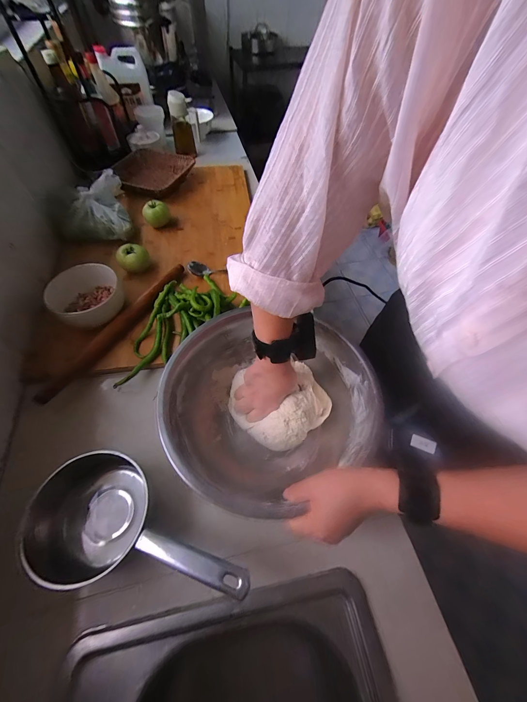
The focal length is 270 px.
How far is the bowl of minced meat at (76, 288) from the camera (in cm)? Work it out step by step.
Edges: (43, 295), (125, 295)
Actual span ≈ 16.8 cm
Apparent span = 125 - 43 = 82 px
Distance = focal length × actual span / apparent span = 270 × 16.8 / 82 = 55.3 cm
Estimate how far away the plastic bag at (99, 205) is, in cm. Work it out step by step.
Edges: (109, 168), (109, 241)
Actual span ≈ 19.3 cm
Apparent span = 241 - 168 = 73 px
Distance = focal length × actual span / apparent span = 270 × 19.3 / 73 = 71.4 cm
